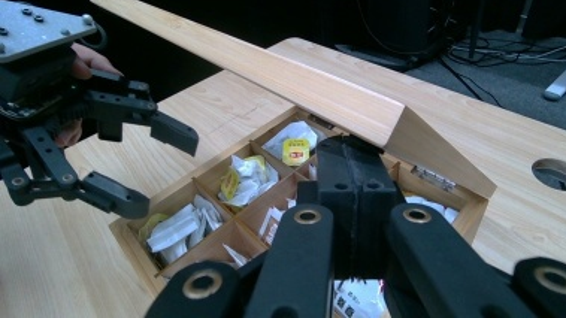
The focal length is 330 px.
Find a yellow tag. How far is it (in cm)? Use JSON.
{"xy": [296, 151], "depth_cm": 34.4}
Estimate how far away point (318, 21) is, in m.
1.658
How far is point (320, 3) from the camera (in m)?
1.599
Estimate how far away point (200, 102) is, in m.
0.555
